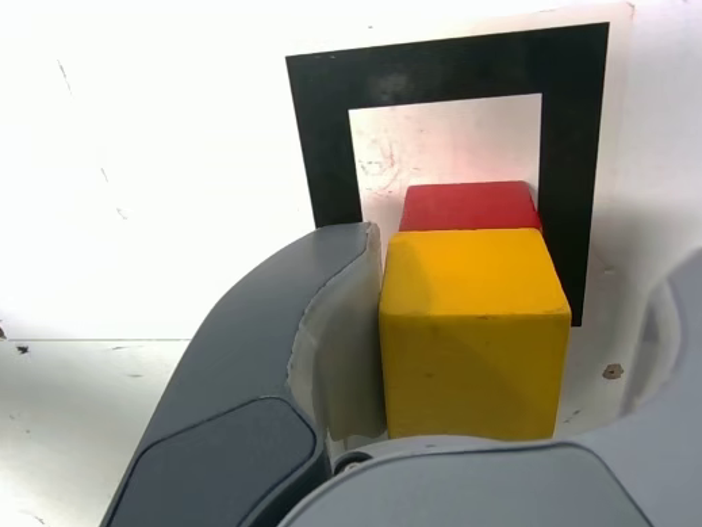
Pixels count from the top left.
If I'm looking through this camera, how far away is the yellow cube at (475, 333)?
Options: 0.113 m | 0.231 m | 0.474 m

0.113 m

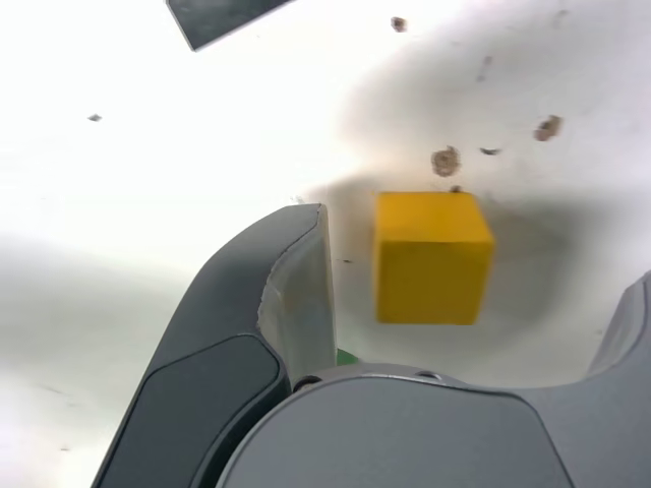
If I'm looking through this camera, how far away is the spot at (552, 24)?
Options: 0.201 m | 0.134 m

0.134 m

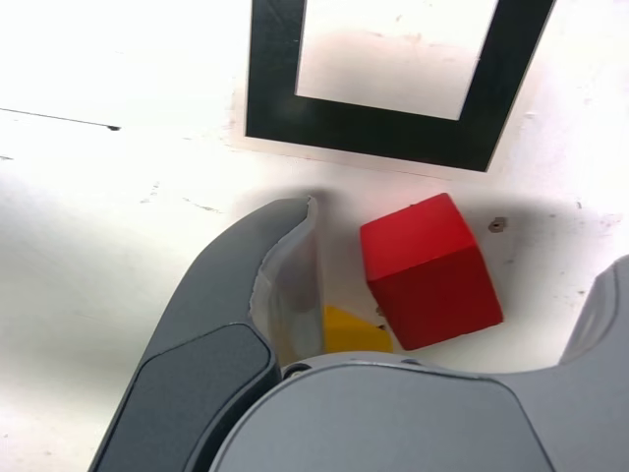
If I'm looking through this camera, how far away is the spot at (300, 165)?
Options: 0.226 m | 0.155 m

0.155 m

